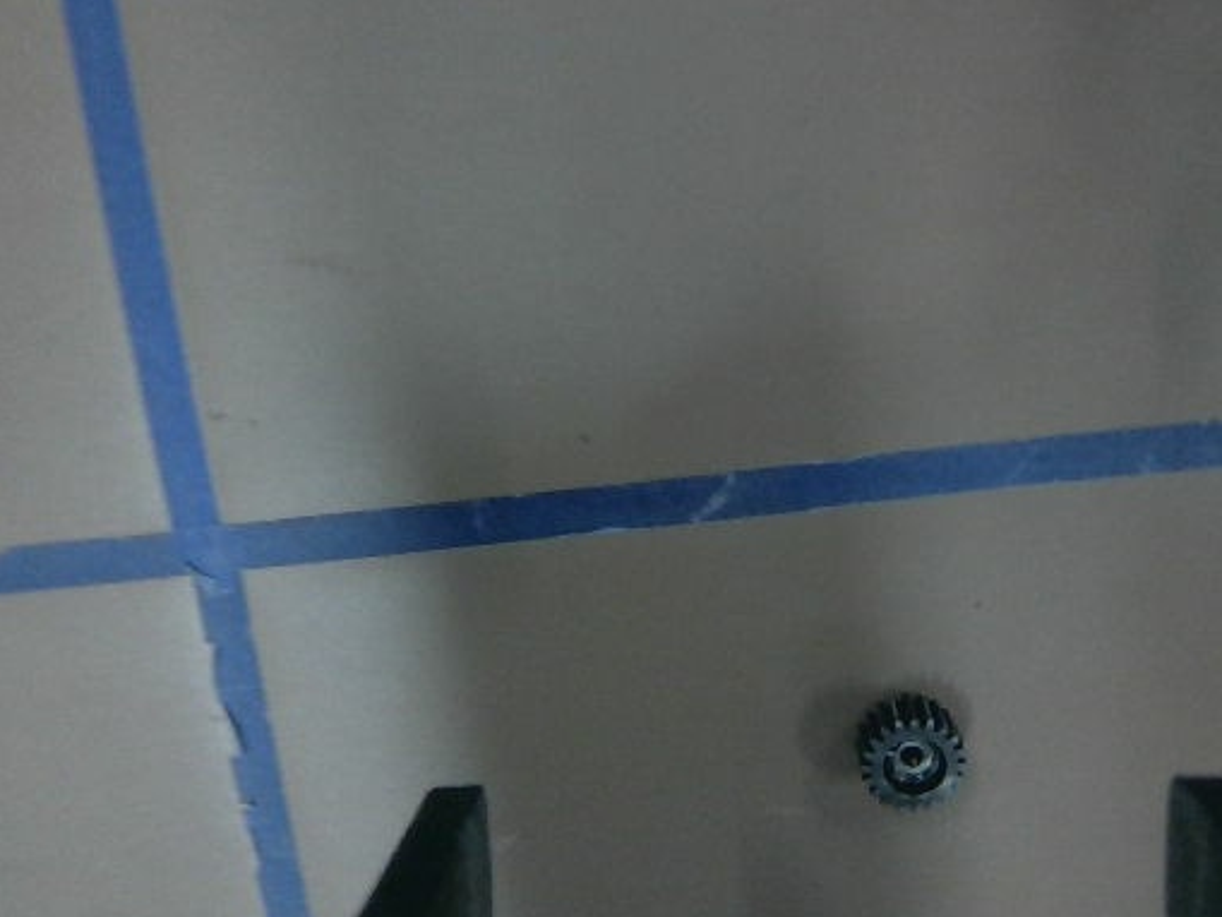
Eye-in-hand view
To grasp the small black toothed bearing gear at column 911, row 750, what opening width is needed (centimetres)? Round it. 2 cm
